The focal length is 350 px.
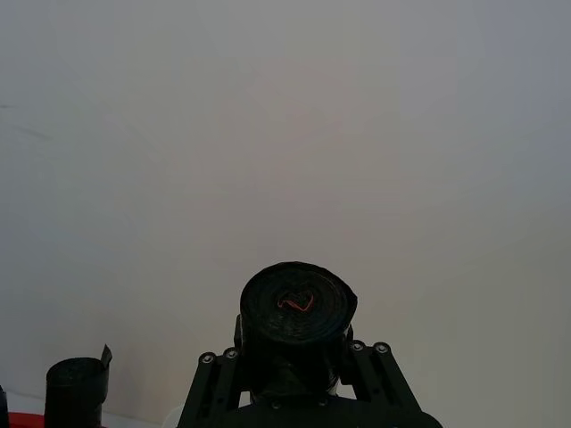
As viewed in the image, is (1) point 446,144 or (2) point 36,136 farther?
(2) point 36,136

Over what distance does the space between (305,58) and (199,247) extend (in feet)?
0.751

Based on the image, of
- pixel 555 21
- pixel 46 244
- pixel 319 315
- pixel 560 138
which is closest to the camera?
pixel 319 315

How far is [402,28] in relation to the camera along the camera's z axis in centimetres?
32.2

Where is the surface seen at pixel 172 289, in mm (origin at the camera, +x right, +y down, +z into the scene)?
(-130, 88, 413)

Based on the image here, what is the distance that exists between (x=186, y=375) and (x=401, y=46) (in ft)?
1.458

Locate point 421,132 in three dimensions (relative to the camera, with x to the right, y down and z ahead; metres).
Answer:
(0.136, -0.081, 0.345)

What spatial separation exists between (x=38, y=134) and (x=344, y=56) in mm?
337

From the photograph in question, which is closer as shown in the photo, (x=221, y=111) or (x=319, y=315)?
(x=319, y=315)

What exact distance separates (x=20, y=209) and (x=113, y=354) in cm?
20.8

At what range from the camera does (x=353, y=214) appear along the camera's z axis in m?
0.372

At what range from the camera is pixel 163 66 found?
1.157 feet

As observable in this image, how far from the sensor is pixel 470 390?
0.411 metres

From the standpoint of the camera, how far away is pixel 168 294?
1.360 ft

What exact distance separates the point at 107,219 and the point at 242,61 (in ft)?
0.758

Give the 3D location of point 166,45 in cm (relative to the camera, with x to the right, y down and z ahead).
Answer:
(-11.7, -16.9, 34.7)

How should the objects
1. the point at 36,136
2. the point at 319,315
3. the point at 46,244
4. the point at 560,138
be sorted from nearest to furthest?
the point at 319,315 < the point at 560,138 < the point at 36,136 < the point at 46,244

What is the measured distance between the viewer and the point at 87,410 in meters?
0.310

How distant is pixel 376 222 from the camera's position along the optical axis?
37.1 cm

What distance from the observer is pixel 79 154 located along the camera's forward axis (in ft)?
1.259

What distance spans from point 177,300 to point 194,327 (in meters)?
0.039

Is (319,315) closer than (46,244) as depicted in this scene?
Yes

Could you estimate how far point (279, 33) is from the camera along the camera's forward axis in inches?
13.16
